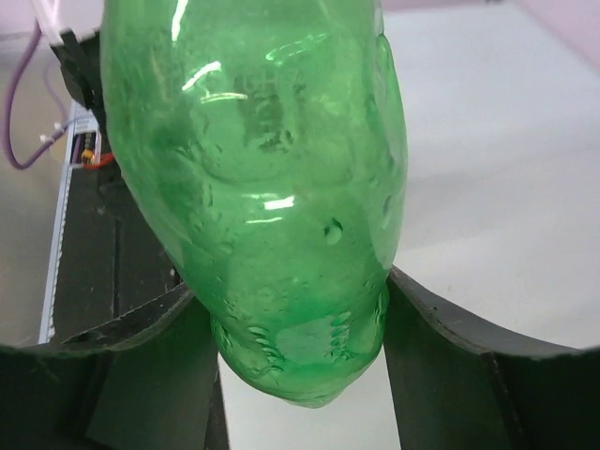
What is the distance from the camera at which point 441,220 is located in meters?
0.44

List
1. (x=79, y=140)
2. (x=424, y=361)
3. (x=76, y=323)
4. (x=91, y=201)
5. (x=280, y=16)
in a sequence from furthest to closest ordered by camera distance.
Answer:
1. (x=79, y=140)
2. (x=91, y=201)
3. (x=76, y=323)
4. (x=424, y=361)
5. (x=280, y=16)

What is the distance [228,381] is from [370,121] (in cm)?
31.9

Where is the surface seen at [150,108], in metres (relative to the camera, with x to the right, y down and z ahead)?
(-0.026, -0.021, 0.063)

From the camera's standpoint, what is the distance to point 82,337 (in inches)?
2.99

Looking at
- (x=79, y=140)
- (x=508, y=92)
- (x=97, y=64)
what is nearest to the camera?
(x=97, y=64)

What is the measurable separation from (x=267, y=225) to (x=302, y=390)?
60 millimetres

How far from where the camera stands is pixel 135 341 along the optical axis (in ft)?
0.24

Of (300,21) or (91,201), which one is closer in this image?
(300,21)

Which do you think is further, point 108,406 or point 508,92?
point 508,92

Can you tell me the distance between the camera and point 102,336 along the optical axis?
0.250 ft

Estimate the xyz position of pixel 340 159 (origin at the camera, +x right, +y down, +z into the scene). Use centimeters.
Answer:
(0.7, -1.2, 6.8)

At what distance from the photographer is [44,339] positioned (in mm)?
343

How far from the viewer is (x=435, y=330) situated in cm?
8.2

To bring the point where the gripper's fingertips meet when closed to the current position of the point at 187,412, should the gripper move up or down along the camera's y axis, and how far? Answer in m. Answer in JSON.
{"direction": "down", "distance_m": 0.033}

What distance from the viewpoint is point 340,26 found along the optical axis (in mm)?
62

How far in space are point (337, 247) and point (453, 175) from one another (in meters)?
0.46

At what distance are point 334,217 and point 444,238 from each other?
0.39 meters

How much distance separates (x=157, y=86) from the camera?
6.1 centimetres

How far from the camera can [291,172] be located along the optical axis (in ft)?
0.21

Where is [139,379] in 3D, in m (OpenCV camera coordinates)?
(-0.032, 0.029, 0.070)

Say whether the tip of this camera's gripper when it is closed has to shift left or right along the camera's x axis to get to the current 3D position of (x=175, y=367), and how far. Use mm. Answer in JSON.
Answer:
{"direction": "left", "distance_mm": 30}

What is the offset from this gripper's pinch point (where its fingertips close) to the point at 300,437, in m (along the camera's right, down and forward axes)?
(-0.002, 0.161, 0.159)

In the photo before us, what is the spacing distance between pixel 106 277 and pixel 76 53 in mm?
229

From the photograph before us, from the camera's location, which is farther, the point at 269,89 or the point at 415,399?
the point at 415,399

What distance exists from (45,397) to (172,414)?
0.141ft

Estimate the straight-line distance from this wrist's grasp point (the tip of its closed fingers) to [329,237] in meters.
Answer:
0.08
